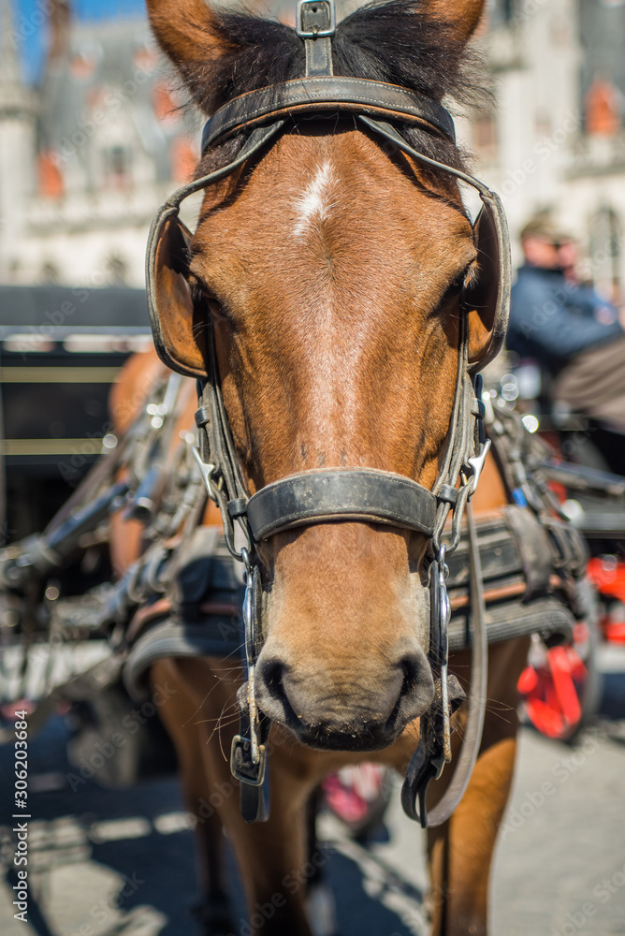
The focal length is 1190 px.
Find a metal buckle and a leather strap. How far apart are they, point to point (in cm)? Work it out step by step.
Metal buckle: at (477, 464), depth ≈ 118.9 cm
Leather strap: at (474, 716), depth ≈ 126.3 cm
Difference in the image plane ≈ 26.6 cm
Depth difference = 126.3 − 118.9 = 7.4 cm
Distance = √(difference in the image plane² + depth difference²) = √(26.6² + 7.4²) = 27.6 cm
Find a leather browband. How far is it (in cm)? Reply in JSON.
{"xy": [331, 100], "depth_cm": 115.5}
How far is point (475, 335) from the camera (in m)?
1.201
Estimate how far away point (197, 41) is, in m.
1.283
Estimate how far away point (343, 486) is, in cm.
103.6
